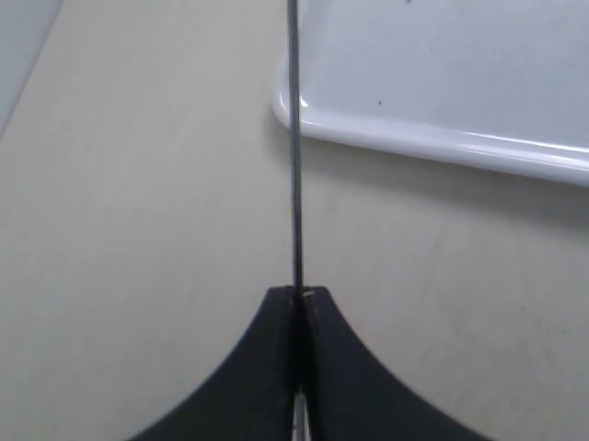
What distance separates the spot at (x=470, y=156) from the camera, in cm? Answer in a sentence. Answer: Relative to the camera, the spot at (x=470, y=156) sits at a depth of 19.5 cm.
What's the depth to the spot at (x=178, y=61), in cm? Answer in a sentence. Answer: The distance between the lens and the spot at (x=178, y=61) is 29.9 cm.
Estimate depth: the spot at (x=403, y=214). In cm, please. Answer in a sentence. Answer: The spot at (x=403, y=214) sits 20.9 cm from the camera.
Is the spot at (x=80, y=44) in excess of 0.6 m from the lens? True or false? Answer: False
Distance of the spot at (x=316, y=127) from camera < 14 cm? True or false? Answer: False
